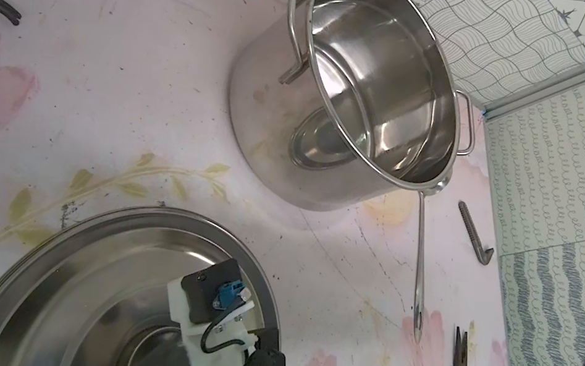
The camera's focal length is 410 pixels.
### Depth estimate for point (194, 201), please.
Estimated at 48.2 centimetres.

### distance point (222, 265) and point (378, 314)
I'd say 34.0 centimetres.

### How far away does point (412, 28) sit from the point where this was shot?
Roughly 55.2 centimetres.

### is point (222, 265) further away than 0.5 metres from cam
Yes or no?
no

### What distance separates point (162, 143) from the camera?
Looks like 47.6 centimetres.

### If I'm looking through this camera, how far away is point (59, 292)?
39.2 centimetres.

